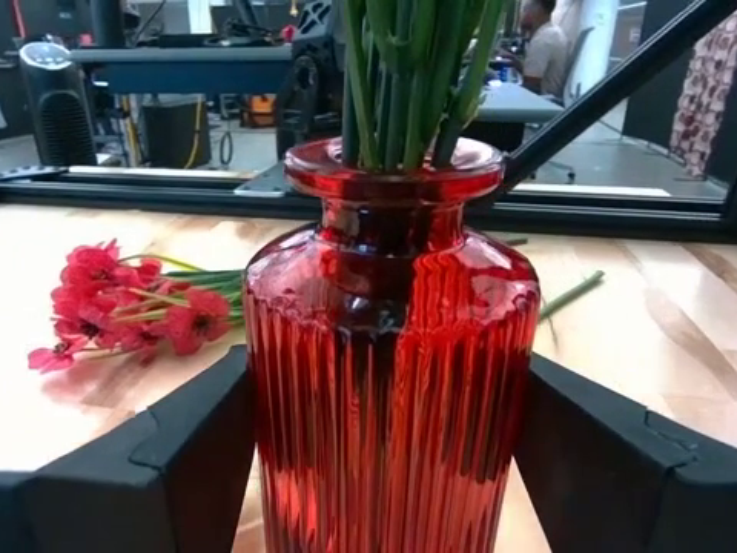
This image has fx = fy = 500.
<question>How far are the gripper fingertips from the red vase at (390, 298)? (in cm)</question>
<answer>3.7cm</answer>
